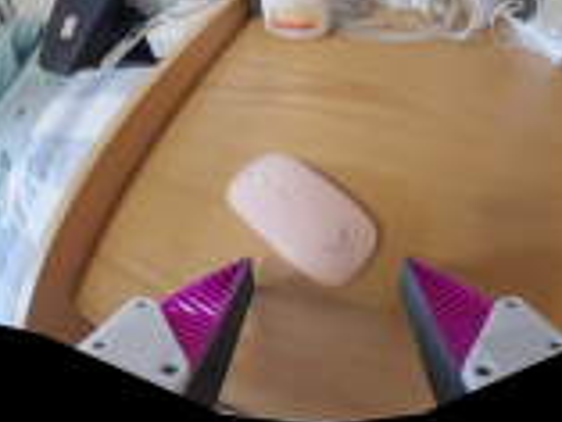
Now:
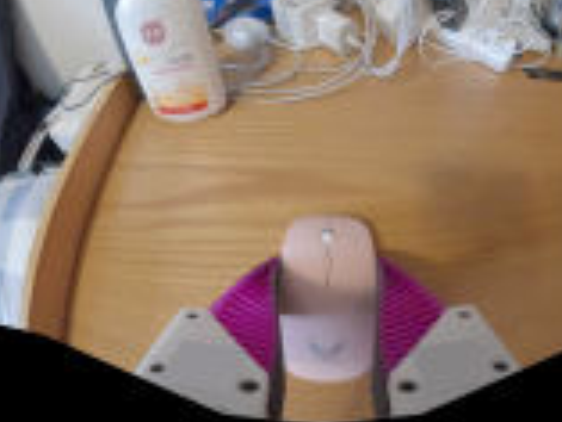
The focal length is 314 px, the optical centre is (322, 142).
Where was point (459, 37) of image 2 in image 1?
[526, 28]
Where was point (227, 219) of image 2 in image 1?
[315, 109]
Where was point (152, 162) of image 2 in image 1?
[257, 61]
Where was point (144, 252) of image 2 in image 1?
[237, 121]
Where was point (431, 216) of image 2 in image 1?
[476, 144]
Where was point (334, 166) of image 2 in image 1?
[408, 91]
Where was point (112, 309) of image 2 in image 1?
[191, 160]
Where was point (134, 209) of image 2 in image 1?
[234, 90]
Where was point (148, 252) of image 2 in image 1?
[241, 121]
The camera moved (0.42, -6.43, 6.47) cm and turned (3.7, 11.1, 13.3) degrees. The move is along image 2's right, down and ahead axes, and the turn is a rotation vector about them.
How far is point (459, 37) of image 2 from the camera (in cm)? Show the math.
Same point in image 1: (526, 28)
Lens distortion: too large to triangulate
Depth ≈ 35.9 cm
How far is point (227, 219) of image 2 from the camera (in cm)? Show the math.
Same point in image 1: (315, 109)
Lens distortion: too large to triangulate
Depth ≈ 23.2 cm
